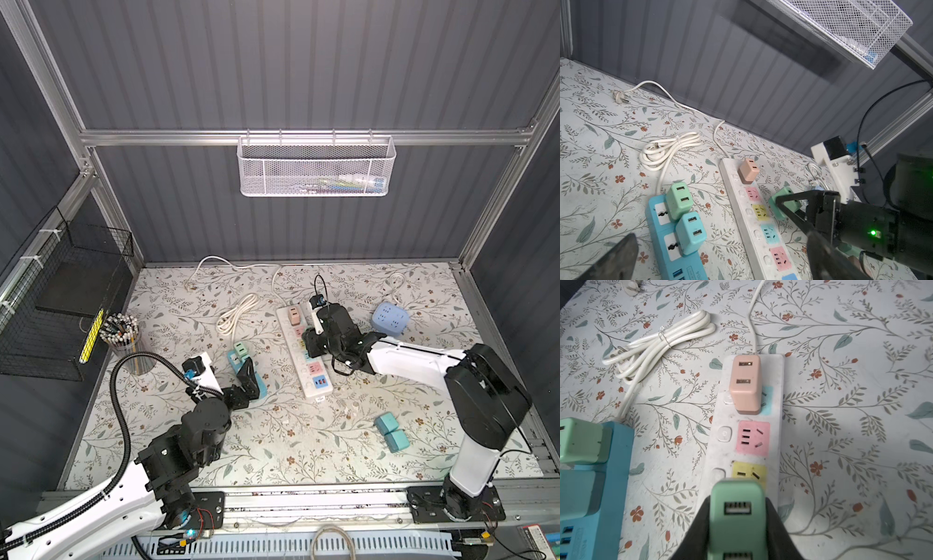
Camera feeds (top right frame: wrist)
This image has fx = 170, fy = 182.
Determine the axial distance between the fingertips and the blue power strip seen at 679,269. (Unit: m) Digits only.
0.074

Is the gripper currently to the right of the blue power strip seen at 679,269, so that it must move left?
Yes

